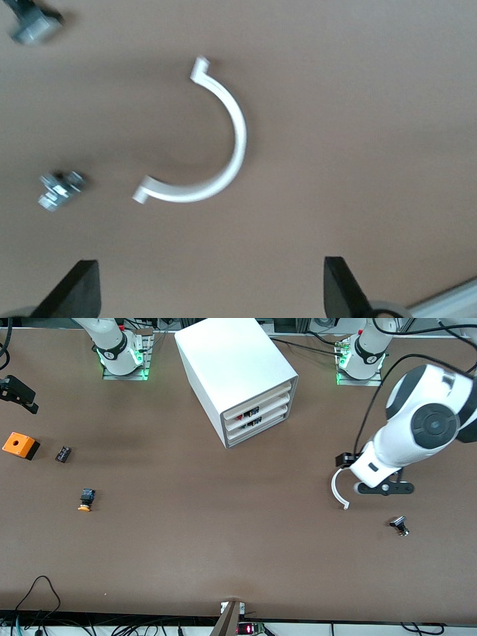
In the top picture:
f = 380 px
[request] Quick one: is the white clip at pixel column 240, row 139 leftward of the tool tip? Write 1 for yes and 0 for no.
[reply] 0
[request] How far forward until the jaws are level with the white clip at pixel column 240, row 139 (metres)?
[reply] 0.28 metres forward.
